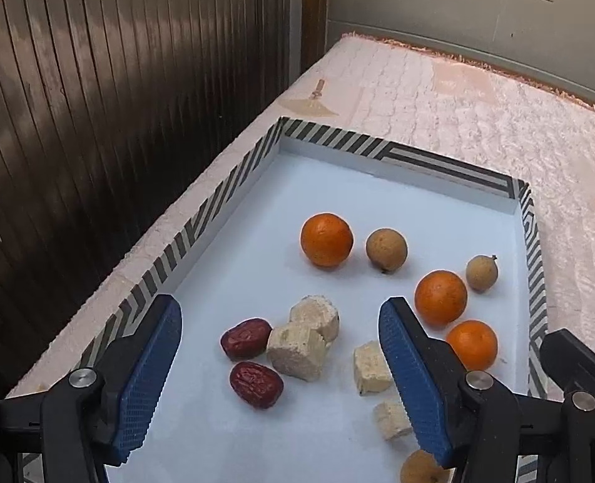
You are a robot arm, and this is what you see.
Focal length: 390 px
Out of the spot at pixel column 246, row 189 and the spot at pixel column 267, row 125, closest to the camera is the spot at pixel column 246, row 189.
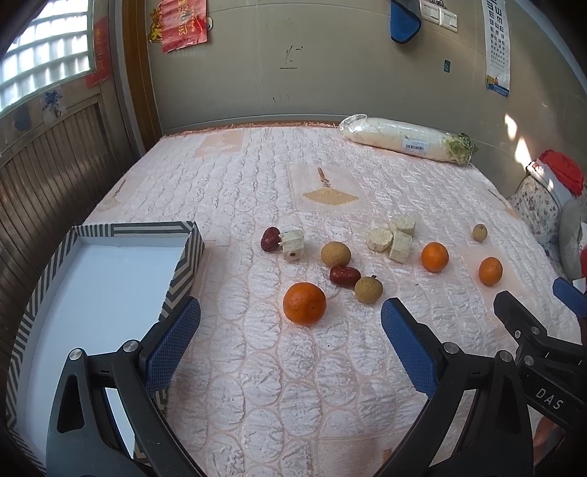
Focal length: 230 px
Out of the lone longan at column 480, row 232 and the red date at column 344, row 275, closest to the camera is the red date.
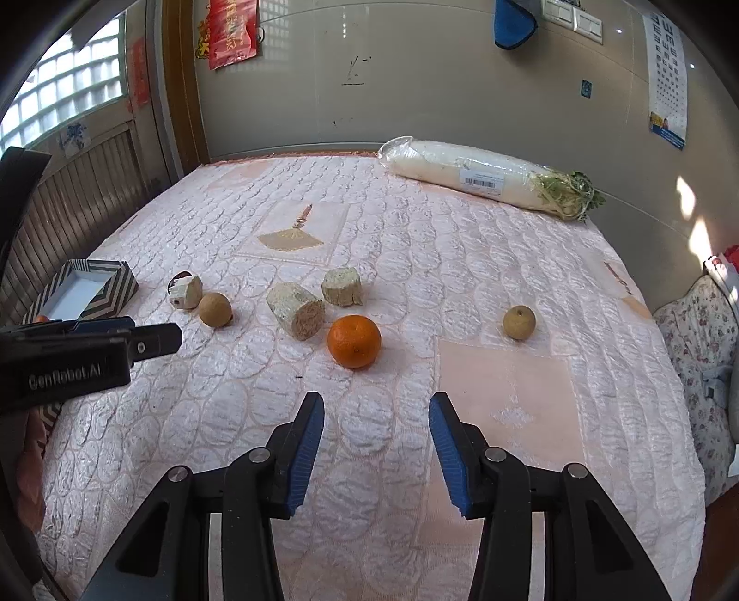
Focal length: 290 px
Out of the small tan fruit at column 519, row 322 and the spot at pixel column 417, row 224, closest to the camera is the small tan fruit at column 519, row 322.
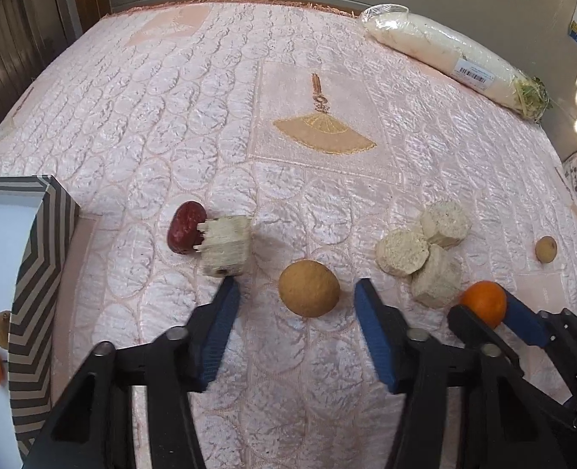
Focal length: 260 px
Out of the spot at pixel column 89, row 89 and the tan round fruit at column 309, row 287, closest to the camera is the tan round fruit at column 309, row 287.
